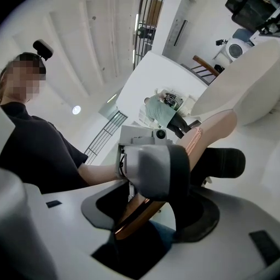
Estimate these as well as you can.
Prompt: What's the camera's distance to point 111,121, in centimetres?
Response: Approximately 521.9 centimetres

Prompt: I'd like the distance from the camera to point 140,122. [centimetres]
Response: Approximately 460.7 centimetres

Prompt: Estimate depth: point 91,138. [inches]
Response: Approximately 189.8 inches

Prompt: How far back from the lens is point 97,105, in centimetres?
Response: Approximately 536.5 centimetres

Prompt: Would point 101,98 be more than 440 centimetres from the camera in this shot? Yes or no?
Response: Yes

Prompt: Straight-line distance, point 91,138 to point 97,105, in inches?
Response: Approximately 93.5 inches

